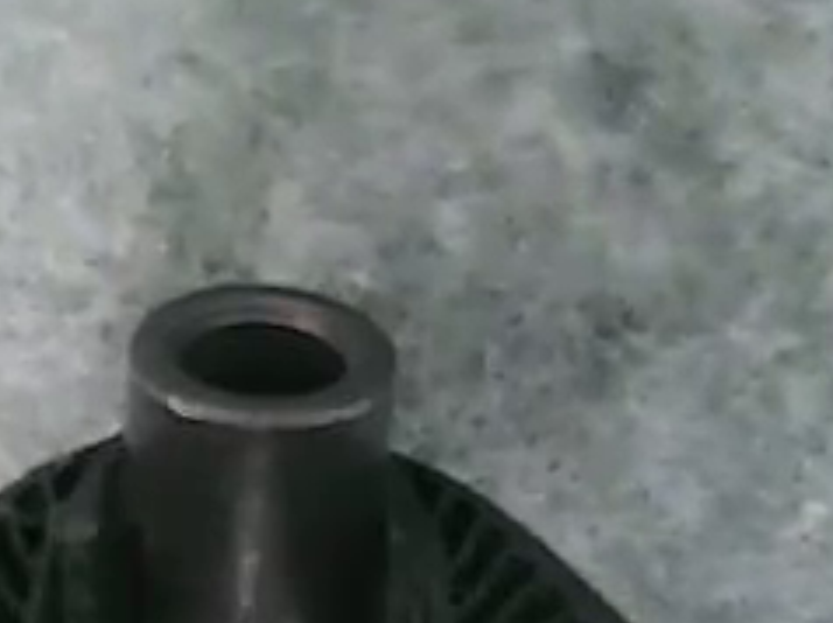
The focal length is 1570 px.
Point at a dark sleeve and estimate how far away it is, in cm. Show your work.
Location: (257, 456)
Edges: (96, 549), (390, 546)
Size in the image = sqrt((390 - 96)**2 + (549 - 546)**2) = 294 px
Real size ~ 2.1 cm
Distance from the camera = focal length * real size / size in the image = 1570 * 2.1 / 294 = 11.2 cm
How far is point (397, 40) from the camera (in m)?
0.12
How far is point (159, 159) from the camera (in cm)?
12.9
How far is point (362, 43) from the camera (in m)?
0.13
